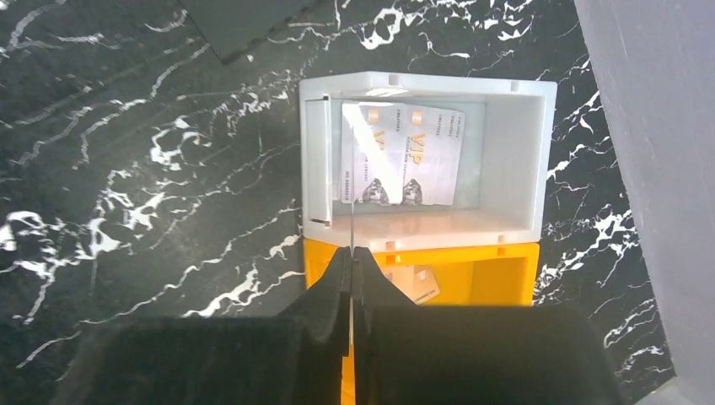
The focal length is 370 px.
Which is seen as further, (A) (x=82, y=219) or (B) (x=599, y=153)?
(B) (x=599, y=153)

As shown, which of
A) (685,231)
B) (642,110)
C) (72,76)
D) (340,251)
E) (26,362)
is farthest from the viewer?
(685,231)

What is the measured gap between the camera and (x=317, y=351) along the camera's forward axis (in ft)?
0.153

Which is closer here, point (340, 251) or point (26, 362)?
point (340, 251)

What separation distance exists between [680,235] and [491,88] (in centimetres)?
29.2

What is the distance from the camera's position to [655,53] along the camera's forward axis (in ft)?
0.994

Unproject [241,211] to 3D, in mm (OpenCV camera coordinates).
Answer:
(-98, 4, 306)

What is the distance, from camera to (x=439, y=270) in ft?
1.171

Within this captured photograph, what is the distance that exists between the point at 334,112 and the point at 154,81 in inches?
5.41

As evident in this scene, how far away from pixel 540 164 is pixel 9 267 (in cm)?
40.9

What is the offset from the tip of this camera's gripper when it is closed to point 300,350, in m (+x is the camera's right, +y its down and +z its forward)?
(-0.004, -0.003, -0.110)

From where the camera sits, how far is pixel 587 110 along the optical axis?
36.2 cm

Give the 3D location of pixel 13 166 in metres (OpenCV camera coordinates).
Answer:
(-0.251, -0.029, 0.263)

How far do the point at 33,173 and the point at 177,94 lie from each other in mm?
119

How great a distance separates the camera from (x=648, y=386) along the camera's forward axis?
1.529ft

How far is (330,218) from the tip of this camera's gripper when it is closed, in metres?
0.130

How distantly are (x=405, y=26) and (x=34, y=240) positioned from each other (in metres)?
0.337

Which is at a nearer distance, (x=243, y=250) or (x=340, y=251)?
(x=340, y=251)

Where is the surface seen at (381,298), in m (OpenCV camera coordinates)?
(0.006, 0.022, 0.089)

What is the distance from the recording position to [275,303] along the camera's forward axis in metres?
0.329

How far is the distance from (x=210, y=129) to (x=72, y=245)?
0.460ft

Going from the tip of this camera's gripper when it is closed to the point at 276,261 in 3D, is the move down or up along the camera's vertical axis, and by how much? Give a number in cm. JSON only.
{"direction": "down", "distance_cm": 3.0}

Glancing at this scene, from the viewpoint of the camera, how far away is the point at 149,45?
0.267 meters

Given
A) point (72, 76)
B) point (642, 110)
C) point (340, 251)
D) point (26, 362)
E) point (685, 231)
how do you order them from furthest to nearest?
1. point (685, 231)
2. point (642, 110)
3. point (26, 362)
4. point (72, 76)
5. point (340, 251)

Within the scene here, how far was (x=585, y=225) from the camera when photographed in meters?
0.391

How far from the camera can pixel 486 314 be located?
3.4cm

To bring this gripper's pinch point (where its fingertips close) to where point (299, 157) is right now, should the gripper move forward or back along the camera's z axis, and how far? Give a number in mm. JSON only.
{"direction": "forward", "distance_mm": 159}
